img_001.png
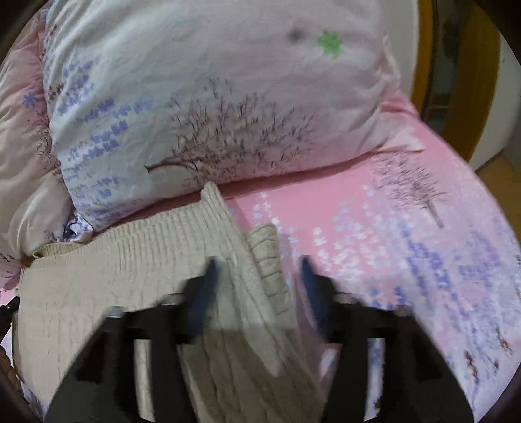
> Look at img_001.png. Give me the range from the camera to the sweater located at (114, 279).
0.140 m from the camera.
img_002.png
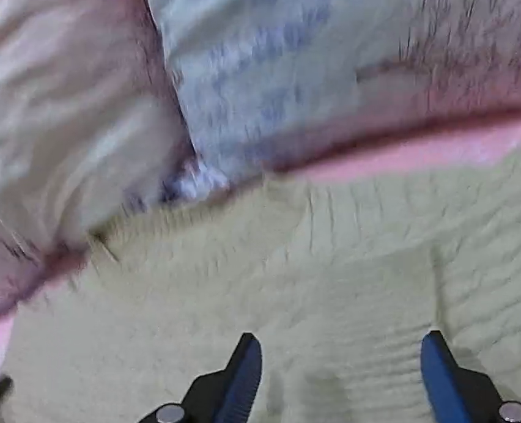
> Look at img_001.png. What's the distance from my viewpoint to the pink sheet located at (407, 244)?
Roughly 0.136 m.
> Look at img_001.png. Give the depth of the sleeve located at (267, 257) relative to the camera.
It's roughly 0.126 m from the lens.
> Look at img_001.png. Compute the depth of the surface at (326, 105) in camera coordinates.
Close to 0.132 m.
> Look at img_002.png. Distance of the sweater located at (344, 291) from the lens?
The sweater located at (344, 291) sits about 0.161 m away.
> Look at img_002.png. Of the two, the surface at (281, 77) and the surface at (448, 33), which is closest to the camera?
The surface at (448, 33) sits closer.
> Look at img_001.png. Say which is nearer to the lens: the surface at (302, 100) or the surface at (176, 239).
Looks like the surface at (302, 100).
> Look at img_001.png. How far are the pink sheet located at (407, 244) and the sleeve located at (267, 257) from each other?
Looks like 0.121 m.
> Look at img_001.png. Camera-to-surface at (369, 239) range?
Estimated at 0.145 m.
